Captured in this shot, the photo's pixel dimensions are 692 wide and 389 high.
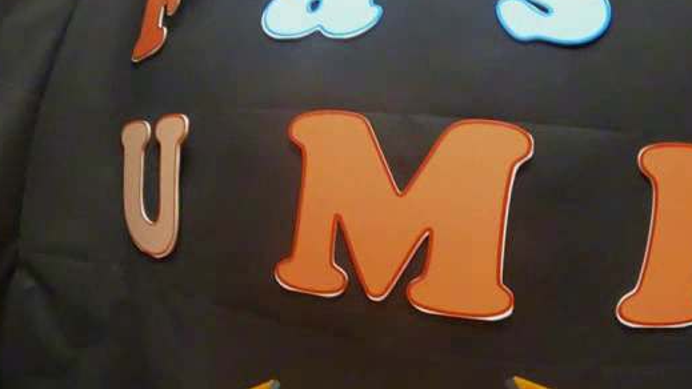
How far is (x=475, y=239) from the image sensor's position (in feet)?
1.771

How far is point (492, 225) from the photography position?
53.4 centimetres

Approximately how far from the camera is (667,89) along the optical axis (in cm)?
47.3

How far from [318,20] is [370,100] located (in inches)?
8.06

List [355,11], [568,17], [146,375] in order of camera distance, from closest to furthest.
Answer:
1. [568,17]
2. [355,11]
3. [146,375]

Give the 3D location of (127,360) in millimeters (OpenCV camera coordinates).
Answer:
(-462, 382, 741)

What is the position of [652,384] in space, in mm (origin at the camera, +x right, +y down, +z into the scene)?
(440, 319, 447)

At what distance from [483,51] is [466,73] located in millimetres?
50

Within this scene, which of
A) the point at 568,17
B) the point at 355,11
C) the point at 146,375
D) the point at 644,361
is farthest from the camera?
the point at 146,375

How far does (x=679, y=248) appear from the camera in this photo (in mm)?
447

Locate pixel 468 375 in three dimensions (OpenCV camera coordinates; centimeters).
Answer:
(16.8, 29.1, 53.8)

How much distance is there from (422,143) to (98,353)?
0.792m

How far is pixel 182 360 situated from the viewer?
69.7 centimetres

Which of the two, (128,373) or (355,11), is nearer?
(355,11)

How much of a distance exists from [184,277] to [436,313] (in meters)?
0.430

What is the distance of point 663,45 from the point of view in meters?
0.482

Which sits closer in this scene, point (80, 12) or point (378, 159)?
point (378, 159)

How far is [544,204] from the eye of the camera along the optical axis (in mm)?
516

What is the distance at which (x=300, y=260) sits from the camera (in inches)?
24.19

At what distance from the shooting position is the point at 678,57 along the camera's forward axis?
47.2 cm

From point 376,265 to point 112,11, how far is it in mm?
858

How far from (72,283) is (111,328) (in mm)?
130

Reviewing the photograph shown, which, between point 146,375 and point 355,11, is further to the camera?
point 146,375
